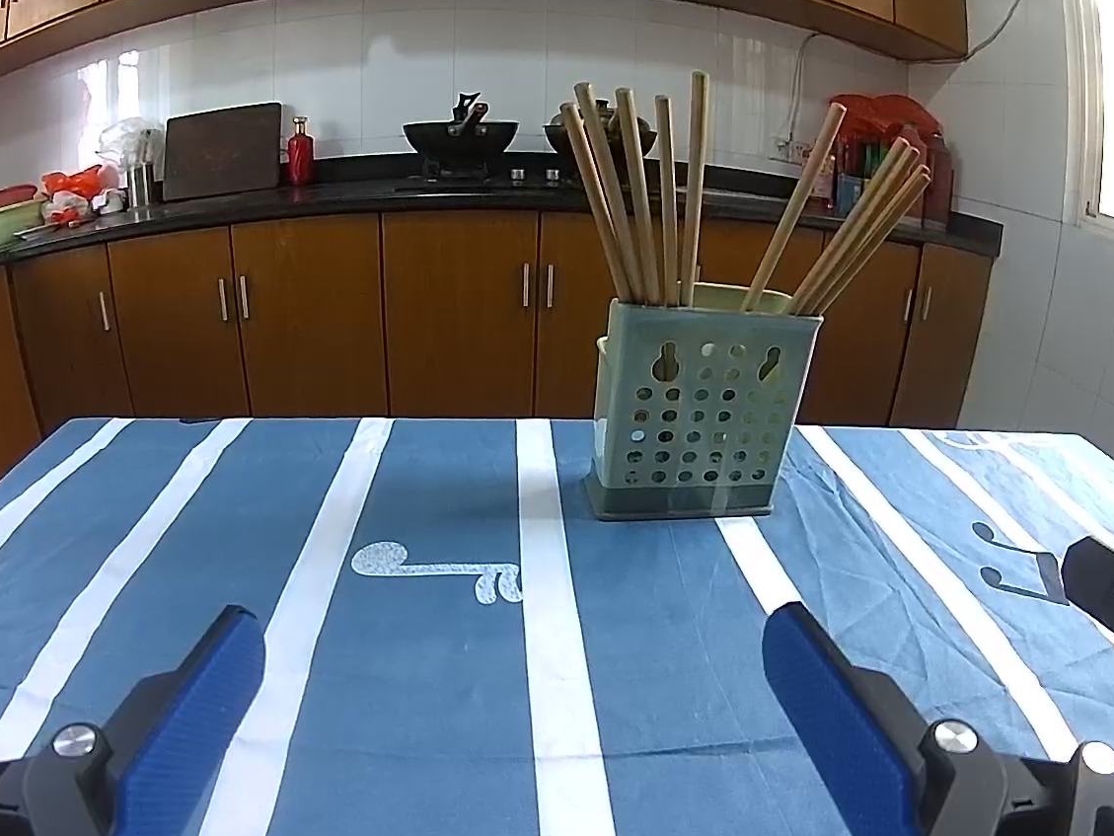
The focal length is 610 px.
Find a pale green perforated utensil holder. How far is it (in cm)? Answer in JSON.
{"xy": [696, 391], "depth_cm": 35.7}
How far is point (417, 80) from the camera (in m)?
1.70
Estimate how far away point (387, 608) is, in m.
0.31
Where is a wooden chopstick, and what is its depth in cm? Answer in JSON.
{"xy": [580, 159], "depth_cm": 26.4}
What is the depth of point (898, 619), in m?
0.30
